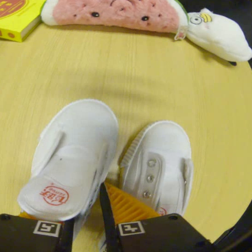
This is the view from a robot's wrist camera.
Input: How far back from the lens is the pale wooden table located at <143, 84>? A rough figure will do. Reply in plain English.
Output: It's roughly 227 mm from the lens.
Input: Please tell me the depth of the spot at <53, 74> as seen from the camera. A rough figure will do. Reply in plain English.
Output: Somewhere near 199 mm.
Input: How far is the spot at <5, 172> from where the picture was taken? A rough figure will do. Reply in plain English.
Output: 145 mm or so.
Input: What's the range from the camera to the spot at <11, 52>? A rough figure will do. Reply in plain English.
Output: Estimated at 189 mm.
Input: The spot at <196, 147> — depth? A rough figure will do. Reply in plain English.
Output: 216 mm from the camera.
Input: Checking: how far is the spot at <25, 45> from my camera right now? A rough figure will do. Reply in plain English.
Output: Depth: 198 mm.
